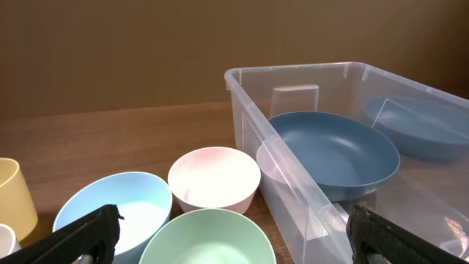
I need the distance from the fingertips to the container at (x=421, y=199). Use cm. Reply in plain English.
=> 35.8 cm.
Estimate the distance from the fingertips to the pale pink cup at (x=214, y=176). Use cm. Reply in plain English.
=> About 26.7 cm.
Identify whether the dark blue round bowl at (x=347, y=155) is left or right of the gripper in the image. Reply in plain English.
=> Should be right.
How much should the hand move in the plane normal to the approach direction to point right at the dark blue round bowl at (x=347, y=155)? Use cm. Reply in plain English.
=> Go 17.7 cm right and 12.4 cm down.
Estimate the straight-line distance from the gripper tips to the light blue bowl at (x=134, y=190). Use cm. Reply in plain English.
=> Close to 25.8 cm.
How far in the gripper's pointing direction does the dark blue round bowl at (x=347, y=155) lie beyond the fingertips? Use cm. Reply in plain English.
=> About 25.0 cm.
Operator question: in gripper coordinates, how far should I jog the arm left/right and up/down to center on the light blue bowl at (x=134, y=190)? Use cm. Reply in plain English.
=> Go 13.3 cm left and 13.4 cm down.
